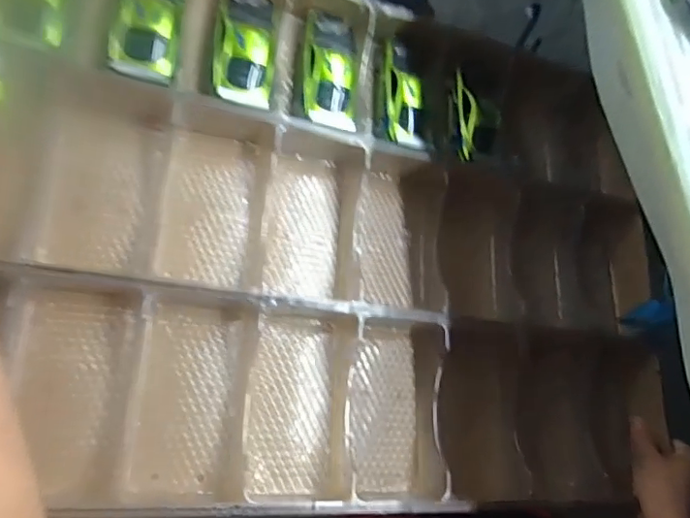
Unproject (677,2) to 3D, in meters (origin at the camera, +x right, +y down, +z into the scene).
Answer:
(0.213, -0.162, 0.342)

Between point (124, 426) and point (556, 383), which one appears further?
point (556, 383)

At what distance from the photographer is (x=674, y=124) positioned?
321 millimetres

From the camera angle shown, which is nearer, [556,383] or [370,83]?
[556,383]

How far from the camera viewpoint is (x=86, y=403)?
0.391 metres

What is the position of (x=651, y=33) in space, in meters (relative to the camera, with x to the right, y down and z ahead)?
(0.195, -0.142, 0.340)

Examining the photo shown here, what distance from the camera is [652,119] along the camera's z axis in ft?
1.089

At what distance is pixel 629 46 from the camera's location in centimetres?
34.8

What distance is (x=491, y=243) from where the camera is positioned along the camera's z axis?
0.545 meters

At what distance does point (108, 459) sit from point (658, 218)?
0.406 m

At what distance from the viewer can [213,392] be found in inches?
16.69

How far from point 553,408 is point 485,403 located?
0.062 meters

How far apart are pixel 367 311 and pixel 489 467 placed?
18.7 cm

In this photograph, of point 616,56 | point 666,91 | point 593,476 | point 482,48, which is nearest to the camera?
point 666,91

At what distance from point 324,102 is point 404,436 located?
30.9 centimetres

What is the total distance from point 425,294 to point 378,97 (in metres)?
0.201

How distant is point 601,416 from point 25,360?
48.3cm

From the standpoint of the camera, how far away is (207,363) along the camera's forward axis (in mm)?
427

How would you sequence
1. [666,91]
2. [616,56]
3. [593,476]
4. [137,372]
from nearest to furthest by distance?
[666,91], [616,56], [137,372], [593,476]

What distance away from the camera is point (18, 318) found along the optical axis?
388 millimetres

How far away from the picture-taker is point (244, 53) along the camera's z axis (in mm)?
476

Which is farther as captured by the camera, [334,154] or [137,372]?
[334,154]

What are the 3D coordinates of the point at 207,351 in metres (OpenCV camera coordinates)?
(-0.107, 0.074, 0.429)
